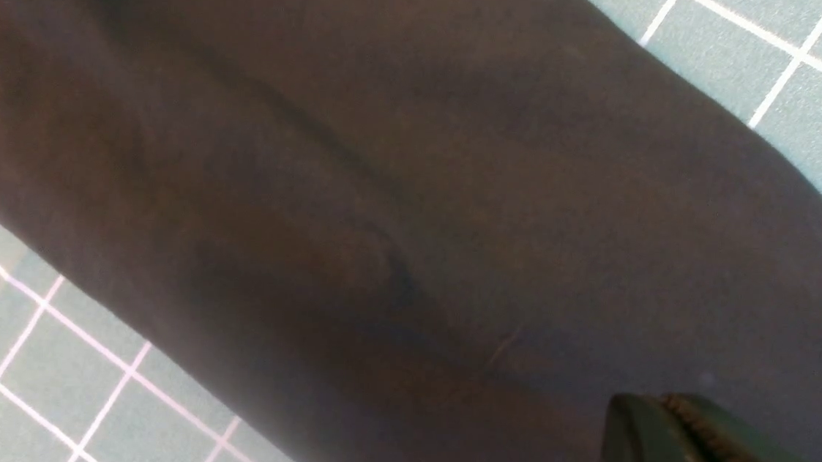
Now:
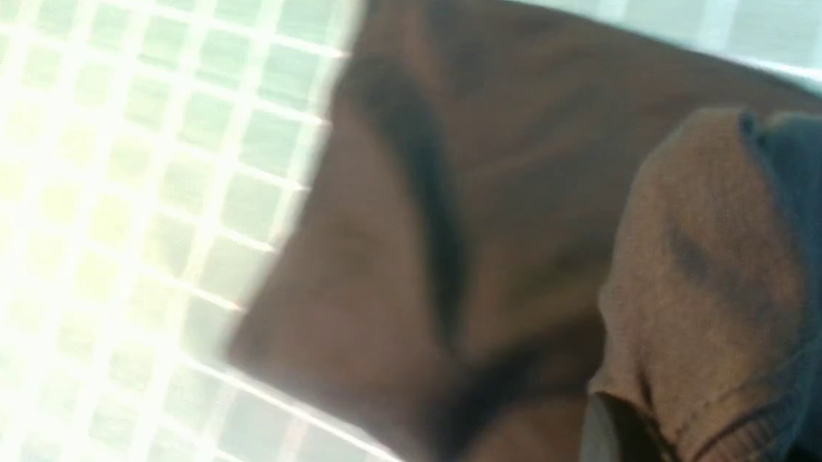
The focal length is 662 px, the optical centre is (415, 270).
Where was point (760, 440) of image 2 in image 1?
on the gripper
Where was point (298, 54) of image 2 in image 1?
out of view
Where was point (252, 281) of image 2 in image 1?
out of view
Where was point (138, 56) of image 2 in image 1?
out of view
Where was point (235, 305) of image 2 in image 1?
out of view
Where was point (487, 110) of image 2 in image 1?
out of view
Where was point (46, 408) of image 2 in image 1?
out of view
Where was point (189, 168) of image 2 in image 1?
out of view
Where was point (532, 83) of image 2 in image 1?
out of view
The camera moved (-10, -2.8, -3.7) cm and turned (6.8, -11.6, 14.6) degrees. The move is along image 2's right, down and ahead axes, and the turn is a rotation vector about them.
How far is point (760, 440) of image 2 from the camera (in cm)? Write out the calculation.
Same point in image 1: it moves with the camera, so can't triangulate
Depth by eye ≈ 9.1 cm
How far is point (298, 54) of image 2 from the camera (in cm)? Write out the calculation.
Same point in image 1: out of view, so can't triangulate
Depth by eye ≈ 40.1 cm
